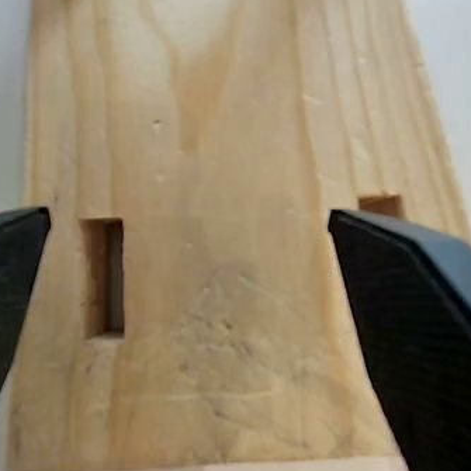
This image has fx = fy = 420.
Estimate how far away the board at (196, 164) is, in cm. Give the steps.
True span ≈ 13.0 cm
Edge pixels: (26, 156), (453, 178)
Span in the image = sqrt((453 - 26)^2 + (178 - 156)^2) = 428 px
Distance from the camera = focal length * true span / span in the image = 420 * 13.0 / 428 = 12.8 cm
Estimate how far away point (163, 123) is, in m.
0.133
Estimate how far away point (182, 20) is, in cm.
14.4
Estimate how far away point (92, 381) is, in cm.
11.2
